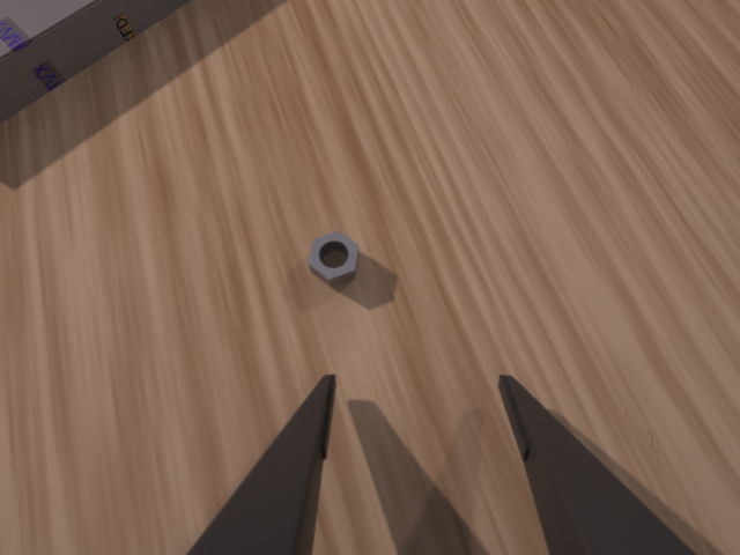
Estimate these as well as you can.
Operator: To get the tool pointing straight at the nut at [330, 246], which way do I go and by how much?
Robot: left 3 cm and up 3 cm
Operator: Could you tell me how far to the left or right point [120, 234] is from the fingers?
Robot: left 11 cm
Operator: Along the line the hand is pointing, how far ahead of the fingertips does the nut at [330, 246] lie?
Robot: 4 cm
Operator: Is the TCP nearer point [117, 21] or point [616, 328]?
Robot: point [616, 328]
